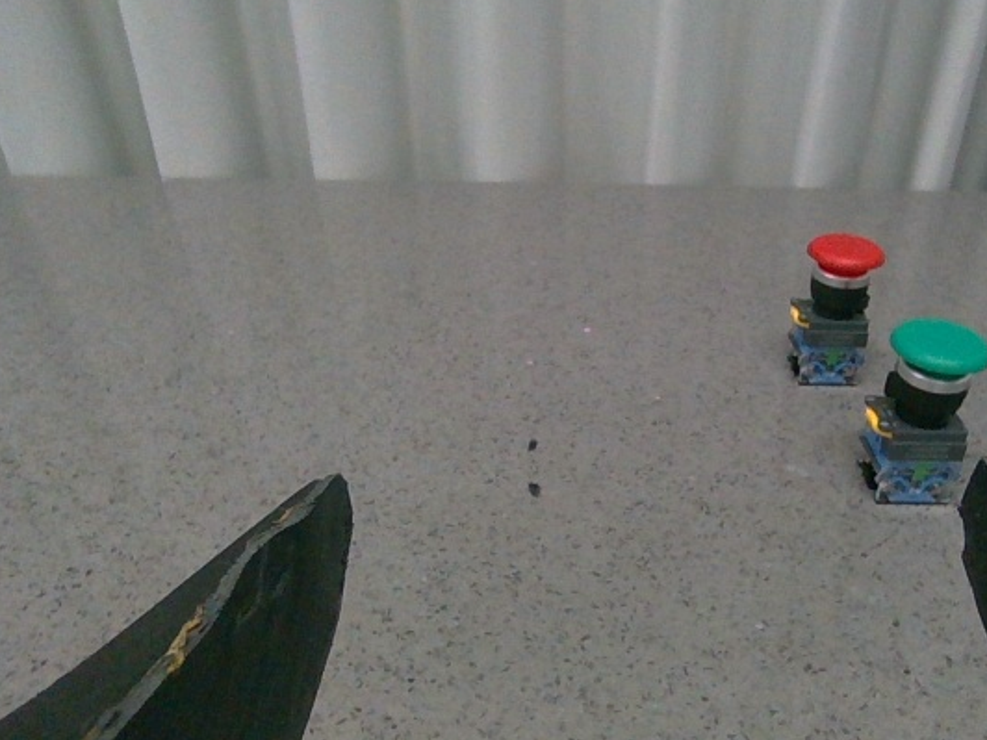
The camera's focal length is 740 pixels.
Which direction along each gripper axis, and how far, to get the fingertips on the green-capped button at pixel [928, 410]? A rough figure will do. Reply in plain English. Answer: The TCP reaches the green-capped button at pixel [928, 410] after a tool-frame translation of 0.13m right, 0.10m down and 0.16m forward.
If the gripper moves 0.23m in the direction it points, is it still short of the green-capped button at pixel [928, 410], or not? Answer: no
